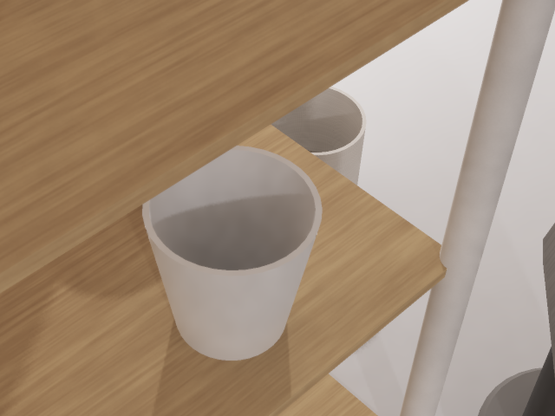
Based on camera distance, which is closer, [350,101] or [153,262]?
[153,262]

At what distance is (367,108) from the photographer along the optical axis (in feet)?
3.01

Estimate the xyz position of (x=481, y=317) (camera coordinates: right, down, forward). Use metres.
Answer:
(0.156, 0.084, 0.754)

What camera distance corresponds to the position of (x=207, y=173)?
18.47 inches

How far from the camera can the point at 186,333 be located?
0.47 meters

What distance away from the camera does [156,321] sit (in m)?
0.49

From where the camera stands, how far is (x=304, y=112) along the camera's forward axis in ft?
2.75

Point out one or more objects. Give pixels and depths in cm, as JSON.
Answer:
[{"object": "cup", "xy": [234, 233], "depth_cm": 49.5}]

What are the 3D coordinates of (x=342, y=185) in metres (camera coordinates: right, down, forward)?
(0.038, -0.013, 0.563)

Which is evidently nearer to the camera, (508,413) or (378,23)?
(378,23)

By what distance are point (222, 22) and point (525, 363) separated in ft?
1.54

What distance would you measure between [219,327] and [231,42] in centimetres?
16.0

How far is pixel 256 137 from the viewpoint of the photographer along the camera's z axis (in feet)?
1.93

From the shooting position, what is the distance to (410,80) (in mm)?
950

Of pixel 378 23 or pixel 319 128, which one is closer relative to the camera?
pixel 378 23

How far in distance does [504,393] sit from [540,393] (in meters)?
0.07

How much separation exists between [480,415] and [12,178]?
0.45 meters

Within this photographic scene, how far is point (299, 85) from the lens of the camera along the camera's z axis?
320 millimetres
